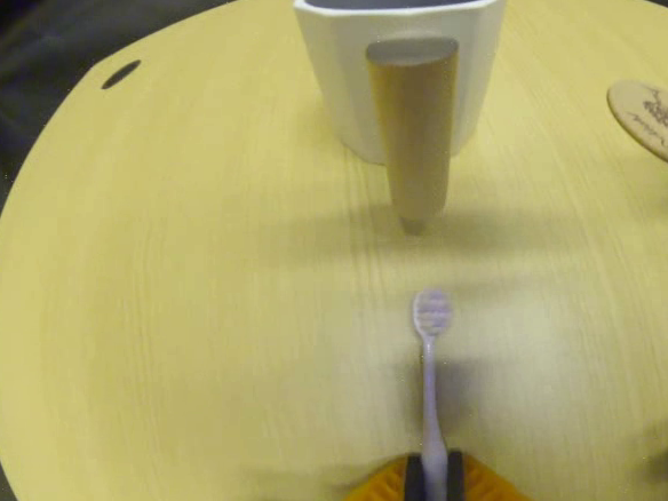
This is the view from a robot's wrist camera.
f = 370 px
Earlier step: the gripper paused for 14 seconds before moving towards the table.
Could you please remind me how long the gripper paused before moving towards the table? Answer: The gripper paused for 14 seconds.
Which object lies further away from the lens, the round pale wooden desktop at 172,323 or the pale lilac toothbrush at 431,368? Answer: The round pale wooden desktop
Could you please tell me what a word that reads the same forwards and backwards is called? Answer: A palindrome
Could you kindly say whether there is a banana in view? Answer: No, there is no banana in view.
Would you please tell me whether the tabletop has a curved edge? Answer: Yes, the tabletop has a curved edge.
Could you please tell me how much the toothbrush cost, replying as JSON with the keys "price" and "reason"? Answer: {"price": null, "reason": "I'm sorry, but the price can't be told from a photo."}
